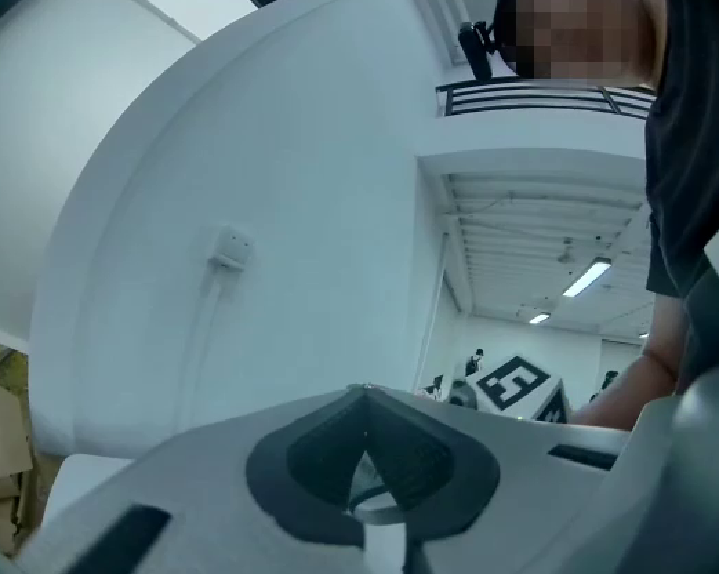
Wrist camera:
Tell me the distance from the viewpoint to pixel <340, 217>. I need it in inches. 30.8
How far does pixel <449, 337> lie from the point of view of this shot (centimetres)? 446.0
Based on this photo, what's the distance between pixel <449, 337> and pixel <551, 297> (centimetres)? 230.3
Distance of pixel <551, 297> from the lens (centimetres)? 317.5
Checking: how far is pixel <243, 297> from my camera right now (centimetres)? 51.3
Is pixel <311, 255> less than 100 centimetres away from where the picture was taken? yes
